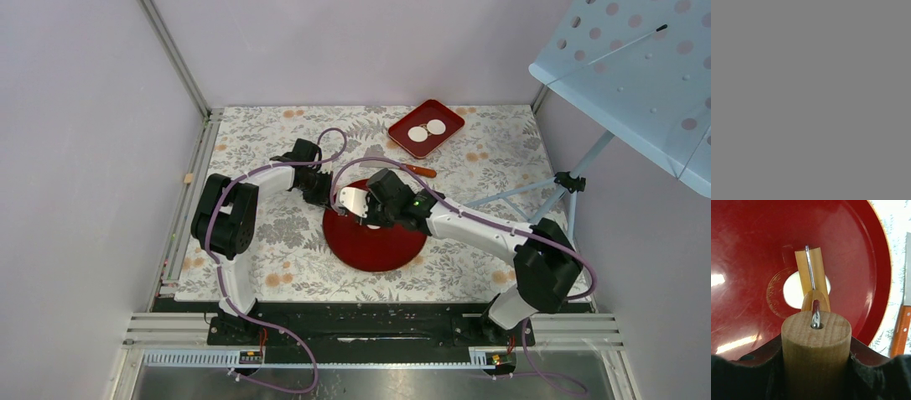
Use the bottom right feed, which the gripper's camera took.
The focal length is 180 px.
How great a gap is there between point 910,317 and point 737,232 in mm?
318

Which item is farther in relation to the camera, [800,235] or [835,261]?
[835,261]

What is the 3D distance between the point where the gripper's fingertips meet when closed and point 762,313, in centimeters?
10.8

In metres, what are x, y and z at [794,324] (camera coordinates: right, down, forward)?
(-0.008, 0.013, 0.091)

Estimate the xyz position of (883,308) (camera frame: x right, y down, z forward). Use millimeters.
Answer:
(117, 13, 287)

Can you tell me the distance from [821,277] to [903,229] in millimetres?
191

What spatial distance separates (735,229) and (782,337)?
16.6 centimetres

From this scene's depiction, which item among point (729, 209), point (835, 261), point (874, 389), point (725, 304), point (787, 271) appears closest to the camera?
point (874, 389)

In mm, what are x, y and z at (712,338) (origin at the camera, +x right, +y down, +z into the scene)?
(-119, 46, 218)

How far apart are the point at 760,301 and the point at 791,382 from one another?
0.527ft

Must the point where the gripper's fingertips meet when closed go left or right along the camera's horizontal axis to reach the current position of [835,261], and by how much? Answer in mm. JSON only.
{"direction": "right", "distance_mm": 32}

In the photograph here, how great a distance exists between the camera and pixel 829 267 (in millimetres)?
256

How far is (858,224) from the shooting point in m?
0.256

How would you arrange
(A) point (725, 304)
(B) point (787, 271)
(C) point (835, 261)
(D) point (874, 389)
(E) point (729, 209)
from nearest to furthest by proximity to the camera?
(D) point (874, 389)
(E) point (729, 209)
(A) point (725, 304)
(B) point (787, 271)
(C) point (835, 261)

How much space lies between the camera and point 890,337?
1.141ft

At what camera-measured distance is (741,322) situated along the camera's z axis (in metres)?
0.228

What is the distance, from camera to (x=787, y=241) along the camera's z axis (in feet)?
0.739

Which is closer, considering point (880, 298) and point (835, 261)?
point (835, 261)

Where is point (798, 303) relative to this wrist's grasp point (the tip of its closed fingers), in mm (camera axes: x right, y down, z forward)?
(-20, -15, 99)

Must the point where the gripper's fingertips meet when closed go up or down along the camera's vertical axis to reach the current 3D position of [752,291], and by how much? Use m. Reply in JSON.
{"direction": "up", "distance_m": 0.030}

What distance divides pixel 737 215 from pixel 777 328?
0.472 ft

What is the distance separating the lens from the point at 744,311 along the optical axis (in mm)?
225

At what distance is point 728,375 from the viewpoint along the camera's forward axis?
0.039 meters

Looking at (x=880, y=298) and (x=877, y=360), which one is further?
(x=880, y=298)

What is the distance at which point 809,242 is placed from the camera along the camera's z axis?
0.776 ft

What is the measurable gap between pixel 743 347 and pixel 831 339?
189 mm

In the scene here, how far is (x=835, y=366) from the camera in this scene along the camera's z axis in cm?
7.9
